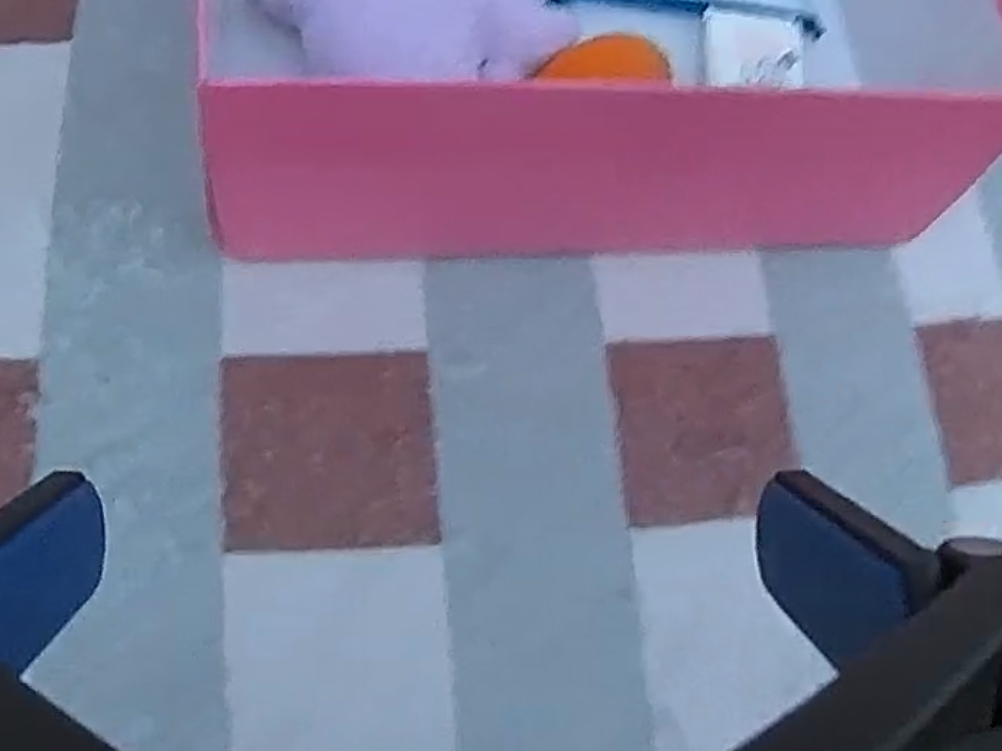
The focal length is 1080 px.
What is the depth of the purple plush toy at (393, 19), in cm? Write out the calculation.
True span ≈ 11.8 cm
Endpoints: (272, 19), (574, 19)
Apparent span = 574 - 272 = 302 px
Distance = focal length * true span / apparent span = 1080 * 11.8 / 302 = 42.2 cm
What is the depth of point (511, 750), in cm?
31.7
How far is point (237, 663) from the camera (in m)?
0.321
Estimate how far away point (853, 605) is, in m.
0.108
